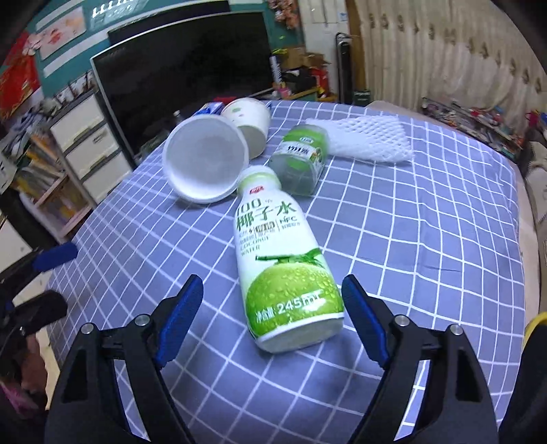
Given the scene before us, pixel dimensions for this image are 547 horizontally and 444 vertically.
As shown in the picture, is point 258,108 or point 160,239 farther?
point 258,108

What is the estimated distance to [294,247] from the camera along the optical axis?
0.118 m

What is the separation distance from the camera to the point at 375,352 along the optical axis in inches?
2.47

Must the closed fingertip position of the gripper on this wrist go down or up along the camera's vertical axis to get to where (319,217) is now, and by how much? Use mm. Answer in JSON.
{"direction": "up", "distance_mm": 43}

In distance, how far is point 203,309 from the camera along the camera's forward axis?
152 millimetres

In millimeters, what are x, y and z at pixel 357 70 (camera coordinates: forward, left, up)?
(1813, -985, 1783)

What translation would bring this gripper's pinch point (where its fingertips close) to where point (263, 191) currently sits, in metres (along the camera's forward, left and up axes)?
(0.028, 0.008, 0.061)

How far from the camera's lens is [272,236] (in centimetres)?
12.4

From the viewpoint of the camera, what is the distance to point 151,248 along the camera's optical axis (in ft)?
0.668

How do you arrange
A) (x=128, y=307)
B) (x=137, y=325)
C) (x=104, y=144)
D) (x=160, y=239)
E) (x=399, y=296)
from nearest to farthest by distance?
(x=137, y=325)
(x=399, y=296)
(x=128, y=307)
(x=160, y=239)
(x=104, y=144)

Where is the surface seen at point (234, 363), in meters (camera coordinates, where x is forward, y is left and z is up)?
(0.121, 0.026, -0.097)

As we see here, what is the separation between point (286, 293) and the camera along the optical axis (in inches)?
3.90

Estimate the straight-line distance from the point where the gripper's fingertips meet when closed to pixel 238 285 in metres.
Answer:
0.045

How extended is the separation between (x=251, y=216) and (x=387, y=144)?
7.99 inches

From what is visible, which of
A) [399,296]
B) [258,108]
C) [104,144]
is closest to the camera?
[399,296]

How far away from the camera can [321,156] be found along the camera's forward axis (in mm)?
202

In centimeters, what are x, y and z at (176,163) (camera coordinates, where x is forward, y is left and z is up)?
(21.1, 10.7, 6.7)

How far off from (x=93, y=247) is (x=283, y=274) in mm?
298

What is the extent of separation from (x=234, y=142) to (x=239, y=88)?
66.71 inches

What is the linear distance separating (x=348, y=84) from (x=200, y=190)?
234.7cm

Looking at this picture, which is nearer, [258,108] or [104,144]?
[258,108]

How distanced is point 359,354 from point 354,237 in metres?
0.096

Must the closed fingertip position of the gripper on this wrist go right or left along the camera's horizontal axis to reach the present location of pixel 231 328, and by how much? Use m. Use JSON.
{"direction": "left", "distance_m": 0.031}

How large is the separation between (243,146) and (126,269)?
0.619 ft

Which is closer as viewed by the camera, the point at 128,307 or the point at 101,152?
the point at 128,307

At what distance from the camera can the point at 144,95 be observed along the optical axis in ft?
3.381

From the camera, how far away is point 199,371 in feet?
0.389
